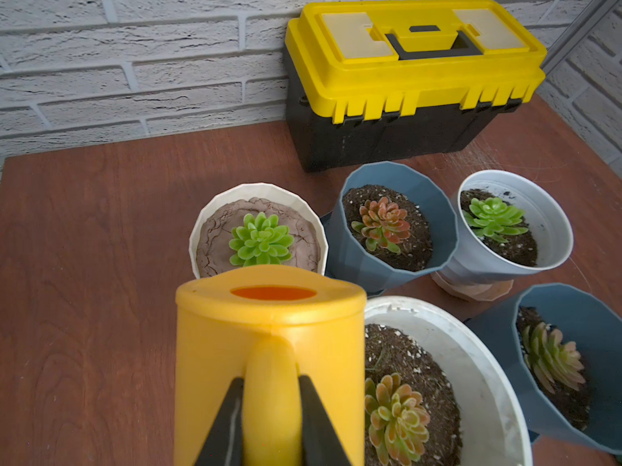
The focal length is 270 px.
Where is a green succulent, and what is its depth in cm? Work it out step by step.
Location: (260, 240)
Edges: (231, 240), (293, 237)
Apparent span = sqrt((293 - 231)^2 + (240 - 237)^2) = 62 px
Physical span ≈ 6.6 cm
Depth = focal length * physical span / apparent span = 270 * 6.6 / 62 = 28.7 cm
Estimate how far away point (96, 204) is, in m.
0.428
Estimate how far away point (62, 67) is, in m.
0.389
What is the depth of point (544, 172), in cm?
54.4
